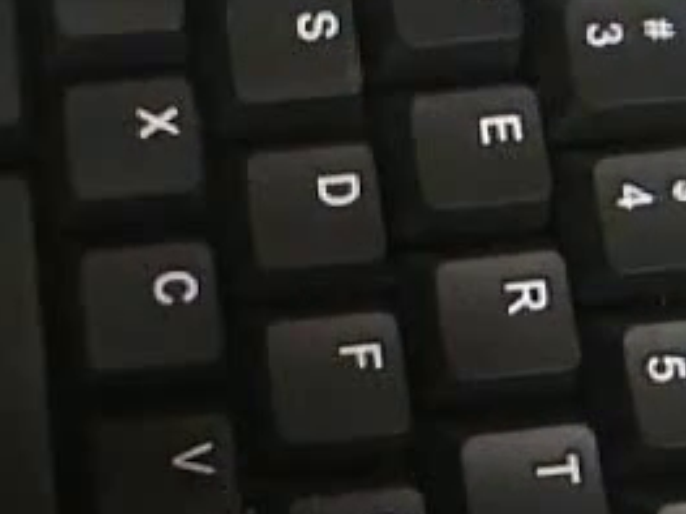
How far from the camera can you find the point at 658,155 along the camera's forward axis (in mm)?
149

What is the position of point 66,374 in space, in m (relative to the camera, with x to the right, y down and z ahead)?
(-0.030, 0.013, 0.135)

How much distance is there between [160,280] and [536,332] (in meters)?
0.041

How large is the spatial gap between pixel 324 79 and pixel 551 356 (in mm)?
40

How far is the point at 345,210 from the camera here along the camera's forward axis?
143 millimetres

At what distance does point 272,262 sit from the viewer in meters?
0.140

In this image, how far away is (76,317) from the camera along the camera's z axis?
13.6 centimetres

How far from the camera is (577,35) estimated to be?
0.152 metres

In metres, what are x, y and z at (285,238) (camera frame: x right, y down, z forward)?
(-0.006, -0.002, 0.141)

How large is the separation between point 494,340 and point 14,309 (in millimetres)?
52

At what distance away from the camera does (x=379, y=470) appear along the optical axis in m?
0.137

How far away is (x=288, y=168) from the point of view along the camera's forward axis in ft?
0.470

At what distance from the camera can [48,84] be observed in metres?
0.143

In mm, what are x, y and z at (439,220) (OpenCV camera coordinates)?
(11, -4, 145)

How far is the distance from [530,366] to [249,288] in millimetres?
31

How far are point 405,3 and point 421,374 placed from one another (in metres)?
0.043

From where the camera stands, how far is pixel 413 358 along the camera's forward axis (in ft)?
0.464

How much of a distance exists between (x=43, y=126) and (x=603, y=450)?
0.233 feet
